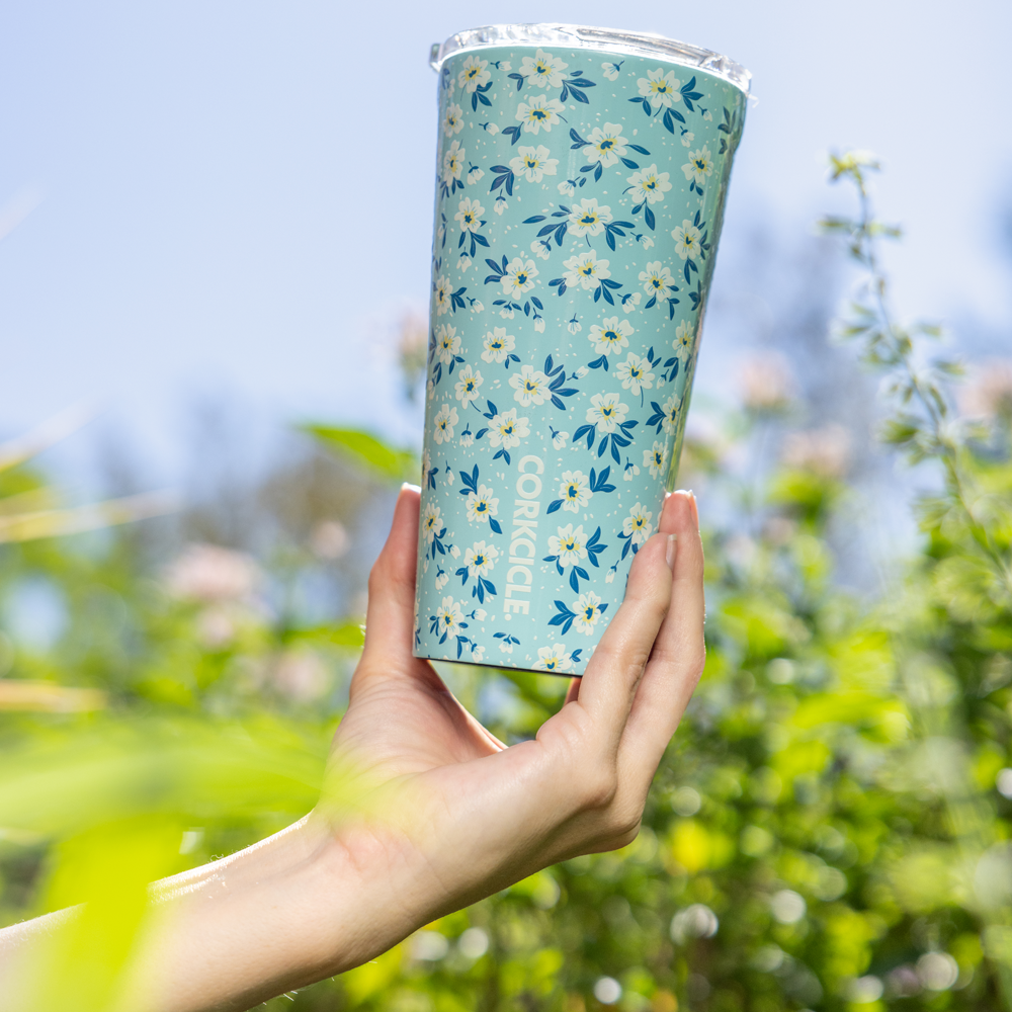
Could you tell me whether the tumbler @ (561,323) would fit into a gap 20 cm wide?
yes

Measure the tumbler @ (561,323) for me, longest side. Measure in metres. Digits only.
0.172

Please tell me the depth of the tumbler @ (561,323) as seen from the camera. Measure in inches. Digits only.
15.0

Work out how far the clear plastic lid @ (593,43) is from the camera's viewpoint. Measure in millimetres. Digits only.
378

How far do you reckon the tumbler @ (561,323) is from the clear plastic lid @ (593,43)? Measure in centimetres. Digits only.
7.3

